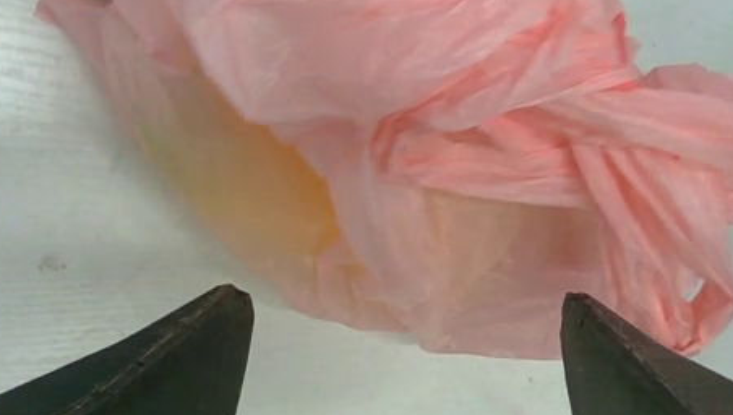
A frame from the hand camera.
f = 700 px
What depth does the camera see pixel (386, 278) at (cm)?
21.4 centimetres.
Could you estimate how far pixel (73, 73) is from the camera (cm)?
27.8 centimetres.
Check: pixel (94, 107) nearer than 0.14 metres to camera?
Nope.
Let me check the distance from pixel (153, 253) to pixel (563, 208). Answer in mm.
171 millimetres.
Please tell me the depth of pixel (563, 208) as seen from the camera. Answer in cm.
22.0 centimetres.
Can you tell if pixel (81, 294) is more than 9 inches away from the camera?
Yep.
